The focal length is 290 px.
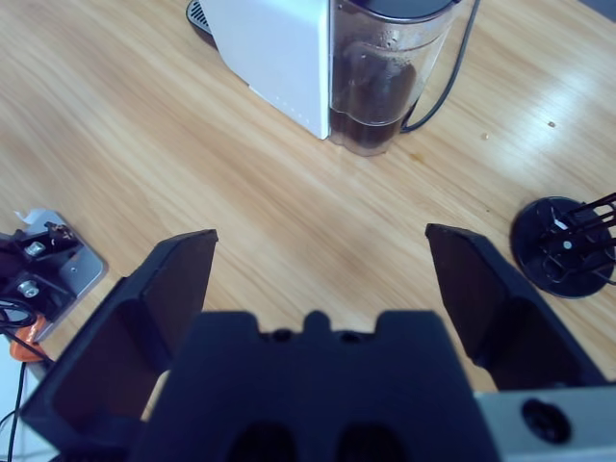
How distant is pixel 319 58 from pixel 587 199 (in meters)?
0.339

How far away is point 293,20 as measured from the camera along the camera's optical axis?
0.223 m

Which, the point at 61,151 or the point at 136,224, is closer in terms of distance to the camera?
the point at 136,224

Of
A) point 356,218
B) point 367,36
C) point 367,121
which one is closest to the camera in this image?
point 367,36

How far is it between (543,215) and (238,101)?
38.7 centimetres

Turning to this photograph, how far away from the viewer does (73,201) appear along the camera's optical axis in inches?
13.51

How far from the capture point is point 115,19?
0.412 m

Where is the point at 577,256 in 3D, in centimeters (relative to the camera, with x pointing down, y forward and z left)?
(1.2, 29.5, -27.4)

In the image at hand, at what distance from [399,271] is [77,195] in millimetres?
394

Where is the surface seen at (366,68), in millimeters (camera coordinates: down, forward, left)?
(-139, 226, -40)

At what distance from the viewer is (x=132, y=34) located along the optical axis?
404 mm

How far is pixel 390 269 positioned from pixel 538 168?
217mm

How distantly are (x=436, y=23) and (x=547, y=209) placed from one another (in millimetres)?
241

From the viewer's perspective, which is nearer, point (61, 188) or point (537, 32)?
point (61, 188)

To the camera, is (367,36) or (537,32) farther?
(537,32)

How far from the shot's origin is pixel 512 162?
1.107ft

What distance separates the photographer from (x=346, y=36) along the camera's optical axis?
0.208 m

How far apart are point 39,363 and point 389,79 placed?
452 mm

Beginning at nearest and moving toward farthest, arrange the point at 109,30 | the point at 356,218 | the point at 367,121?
the point at 367,121 < the point at 356,218 < the point at 109,30

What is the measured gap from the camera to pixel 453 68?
368 millimetres

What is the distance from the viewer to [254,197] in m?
0.337

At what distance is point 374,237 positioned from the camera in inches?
12.68

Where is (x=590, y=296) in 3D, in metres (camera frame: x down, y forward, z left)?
(0.056, 0.299, -0.293)
